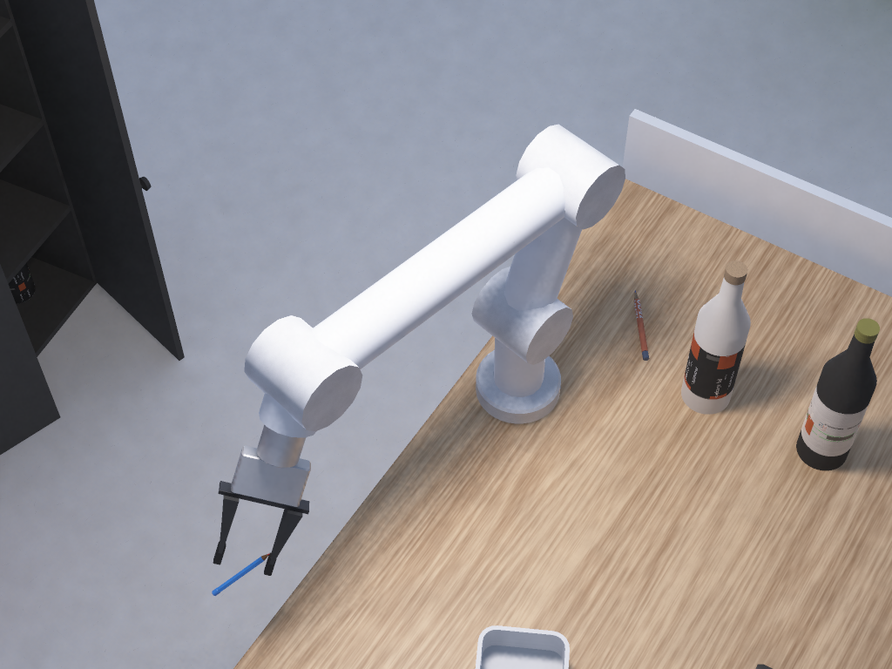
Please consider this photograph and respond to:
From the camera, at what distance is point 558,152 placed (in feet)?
6.133

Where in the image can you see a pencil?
(239, 575)

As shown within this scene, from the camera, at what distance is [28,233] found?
9.467 feet

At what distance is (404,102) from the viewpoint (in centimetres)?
348.3

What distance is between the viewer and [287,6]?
3.700 m

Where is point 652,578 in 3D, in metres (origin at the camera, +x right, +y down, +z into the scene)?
(0.291, 0.344, 2.007)

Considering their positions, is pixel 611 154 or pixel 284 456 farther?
pixel 611 154

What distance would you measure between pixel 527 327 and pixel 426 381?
1.001m

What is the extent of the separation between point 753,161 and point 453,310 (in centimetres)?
91.5

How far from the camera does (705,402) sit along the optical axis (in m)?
2.151

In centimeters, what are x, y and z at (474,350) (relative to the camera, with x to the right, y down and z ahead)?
(6.0, 3.4, 302.6)

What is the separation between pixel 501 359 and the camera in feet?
6.888

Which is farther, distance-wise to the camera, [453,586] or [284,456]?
[453,586]

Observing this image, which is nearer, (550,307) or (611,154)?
(550,307)

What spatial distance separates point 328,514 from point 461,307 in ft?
1.891

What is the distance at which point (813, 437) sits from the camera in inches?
81.46

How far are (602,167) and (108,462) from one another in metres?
1.422

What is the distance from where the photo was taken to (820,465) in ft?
6.906

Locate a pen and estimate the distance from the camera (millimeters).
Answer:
[641,327], 2264 millimeters
